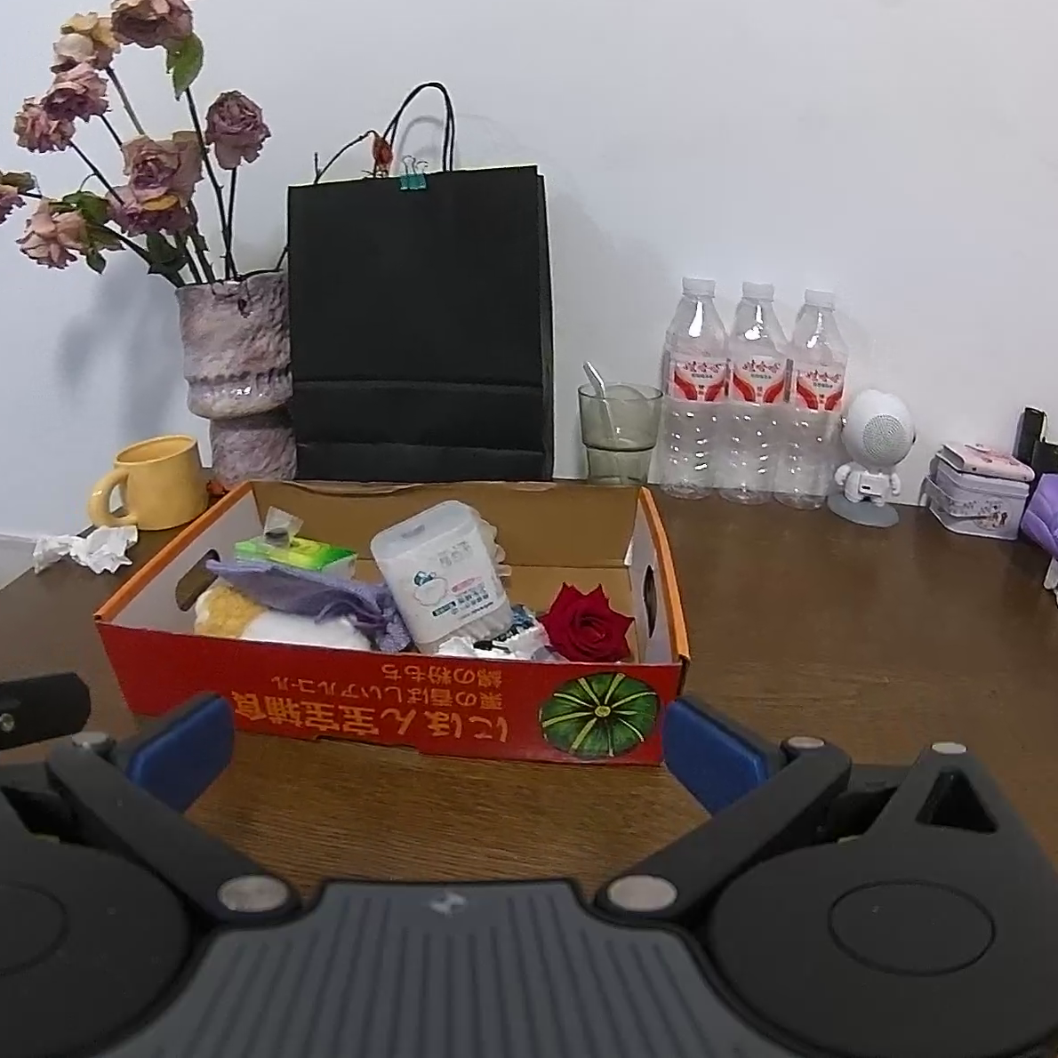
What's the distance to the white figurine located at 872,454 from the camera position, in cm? 56.3
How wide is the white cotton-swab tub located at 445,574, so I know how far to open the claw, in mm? 64
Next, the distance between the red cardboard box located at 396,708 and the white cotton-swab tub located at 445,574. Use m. 0.092
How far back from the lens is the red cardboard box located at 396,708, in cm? 33.1
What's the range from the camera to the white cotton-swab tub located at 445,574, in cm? 39.1
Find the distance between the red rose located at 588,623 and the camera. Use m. 0.382
